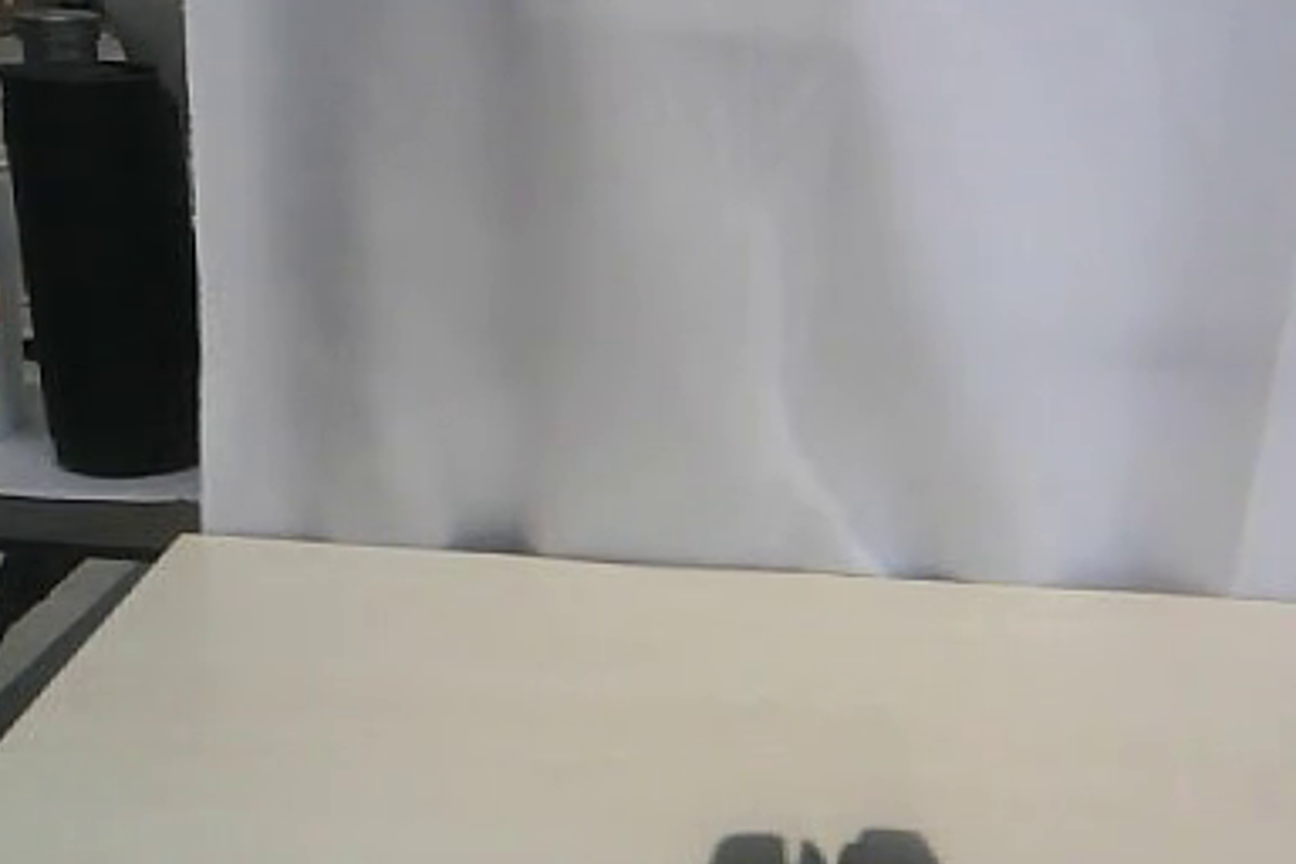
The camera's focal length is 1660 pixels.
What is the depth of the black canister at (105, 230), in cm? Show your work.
Real size ~ 20.0 cm
Edge pixels: (86, 66), (134, 475)
Size in the image = sqrt((134 - 86)**2 + (475 - 66)**2) = 412 px
Depth = focal length * real size / size in the image = 1660 * 20.0 / 412 = 80.6 cm
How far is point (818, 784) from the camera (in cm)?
54.1
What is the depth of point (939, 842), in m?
0.515
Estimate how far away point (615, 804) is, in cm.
52.1
